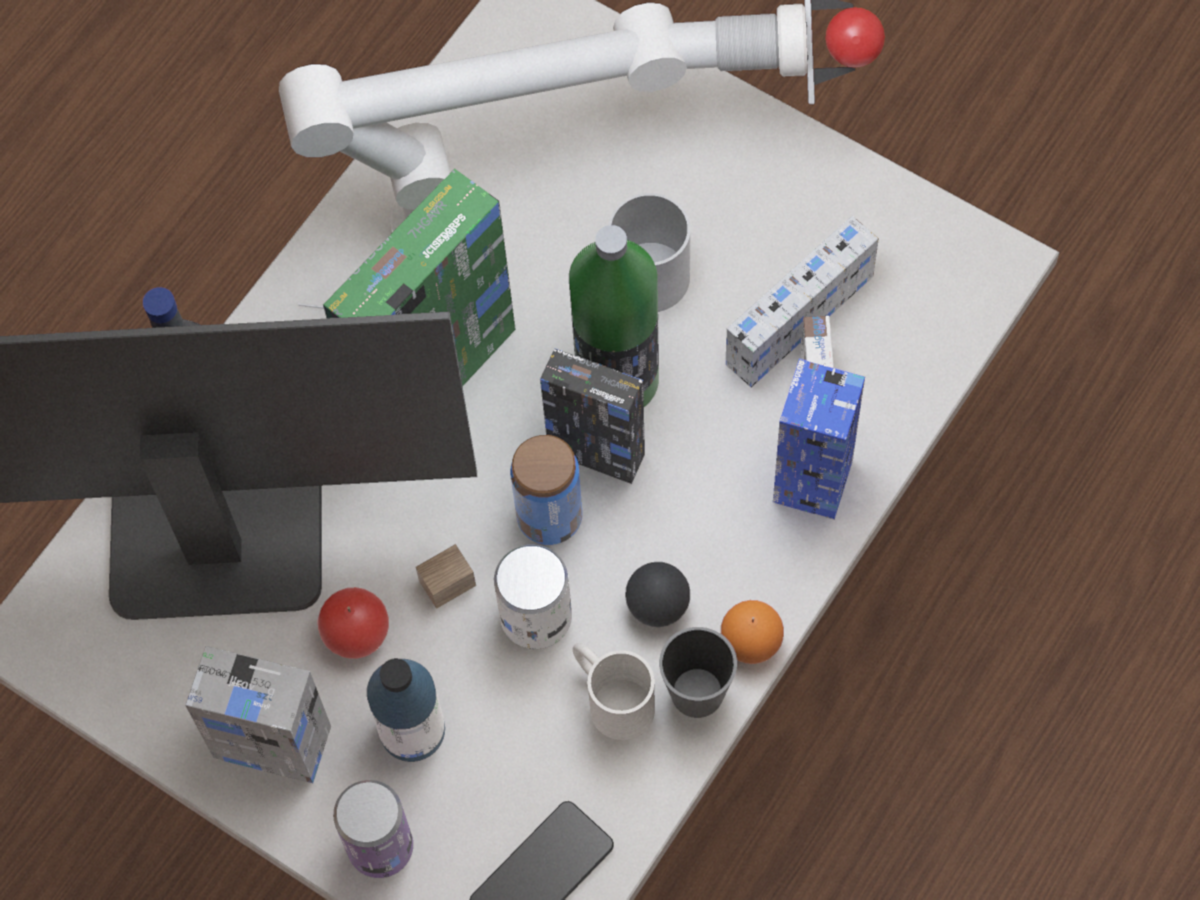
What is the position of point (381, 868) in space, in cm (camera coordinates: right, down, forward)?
(-21.2, 40.7, 256.4)

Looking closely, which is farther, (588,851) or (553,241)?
(553,241)

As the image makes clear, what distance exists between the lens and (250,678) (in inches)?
98.74

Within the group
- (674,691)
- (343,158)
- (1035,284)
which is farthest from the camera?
(343,158)

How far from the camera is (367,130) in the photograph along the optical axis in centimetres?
266.0

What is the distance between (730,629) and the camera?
264.1 cm

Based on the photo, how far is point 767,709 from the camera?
3.322 meters

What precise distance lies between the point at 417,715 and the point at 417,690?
1.06 inches

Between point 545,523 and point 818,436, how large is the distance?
303mm

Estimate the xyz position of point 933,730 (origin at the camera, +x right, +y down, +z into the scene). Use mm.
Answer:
(418, 351, 3304)

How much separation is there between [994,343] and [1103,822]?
0.744 meters

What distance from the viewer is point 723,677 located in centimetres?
264.5

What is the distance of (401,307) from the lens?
254.6 cm

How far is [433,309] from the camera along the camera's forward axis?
102.96 inches

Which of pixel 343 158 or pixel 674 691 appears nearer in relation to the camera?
pixel 674 691

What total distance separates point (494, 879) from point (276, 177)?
1377 mm

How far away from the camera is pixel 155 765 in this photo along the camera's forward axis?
8.705 ft
